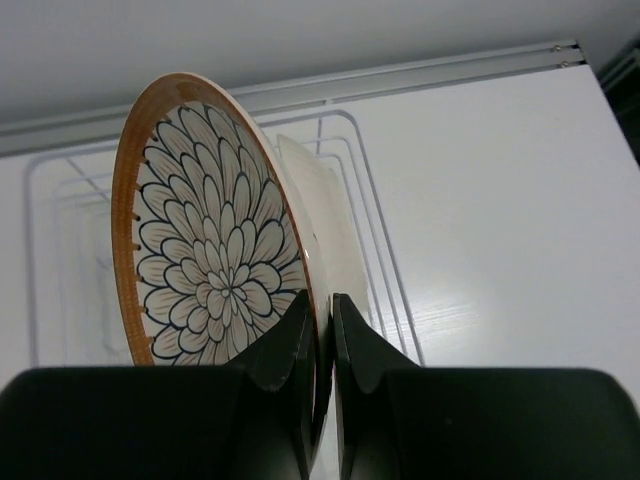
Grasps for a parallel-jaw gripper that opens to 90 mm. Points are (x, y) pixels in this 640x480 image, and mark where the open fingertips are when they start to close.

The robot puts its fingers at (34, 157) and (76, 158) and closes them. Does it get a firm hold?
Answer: Yes

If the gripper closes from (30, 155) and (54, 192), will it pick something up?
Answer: Yes

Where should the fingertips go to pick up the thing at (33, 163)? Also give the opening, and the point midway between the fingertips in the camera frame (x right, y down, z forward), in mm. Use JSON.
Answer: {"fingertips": [[37, 145], [70, 186]], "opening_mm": 61, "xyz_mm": [-287, -83, 408]}

